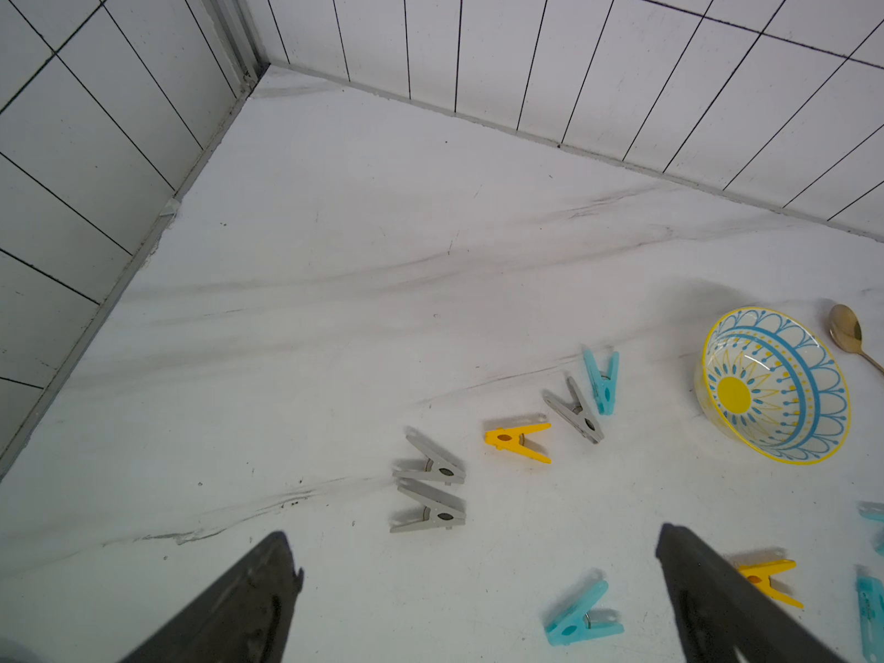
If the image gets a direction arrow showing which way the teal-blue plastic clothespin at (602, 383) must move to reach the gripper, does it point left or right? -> left
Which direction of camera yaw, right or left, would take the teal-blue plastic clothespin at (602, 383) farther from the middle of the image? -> left
